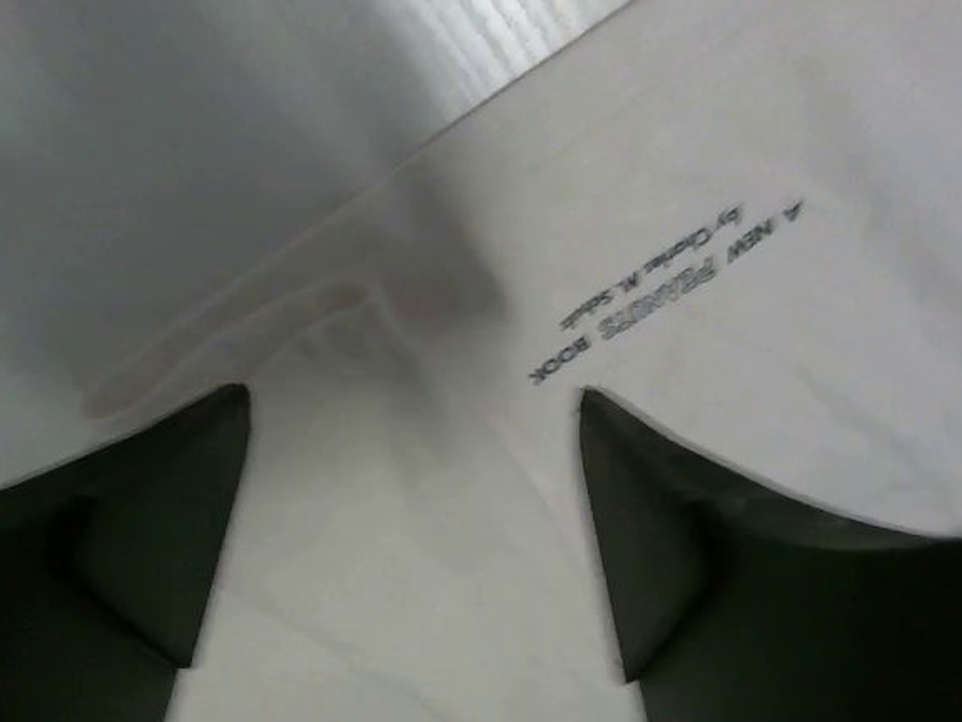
Lining my fingers up with the small black printed text at (663, 278) takes a sideways move of 7.2 cm right.
The forward distance from the fingertips along the tool axis to the small black printed text at (663, 278) is 5.0 cm.
